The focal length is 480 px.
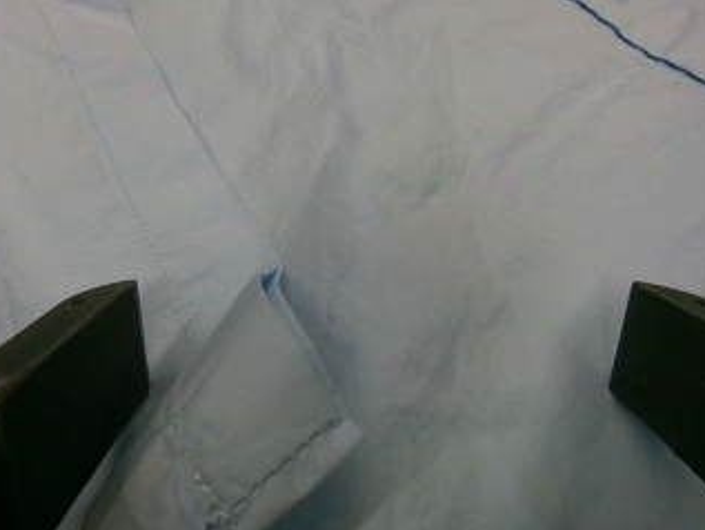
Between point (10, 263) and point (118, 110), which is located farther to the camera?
point (118, 110)

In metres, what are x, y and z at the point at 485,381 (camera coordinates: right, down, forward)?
(0.031, 0.027, 0.114)

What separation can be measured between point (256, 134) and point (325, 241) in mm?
55

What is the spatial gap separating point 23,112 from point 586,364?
0.202 metres

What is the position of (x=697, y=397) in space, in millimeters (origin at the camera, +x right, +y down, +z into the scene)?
(56, 22, 80)

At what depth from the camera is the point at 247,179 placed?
16.2cm

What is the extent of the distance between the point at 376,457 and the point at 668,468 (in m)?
0.059

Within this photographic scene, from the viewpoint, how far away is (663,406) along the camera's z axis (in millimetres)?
87

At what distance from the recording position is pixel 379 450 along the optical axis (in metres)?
0.102

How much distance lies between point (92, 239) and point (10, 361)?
8.8 cm

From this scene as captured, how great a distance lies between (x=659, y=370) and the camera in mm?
88

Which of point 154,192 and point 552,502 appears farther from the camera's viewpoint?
point 154,192

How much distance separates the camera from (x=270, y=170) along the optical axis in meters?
0.163

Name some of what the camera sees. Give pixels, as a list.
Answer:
- folded sleeve cuff [254,433]

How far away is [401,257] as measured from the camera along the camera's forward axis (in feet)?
0.450

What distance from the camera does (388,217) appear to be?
0.146 metres

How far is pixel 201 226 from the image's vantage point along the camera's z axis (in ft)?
0.486

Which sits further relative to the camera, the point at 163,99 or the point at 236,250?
the point at 163,99
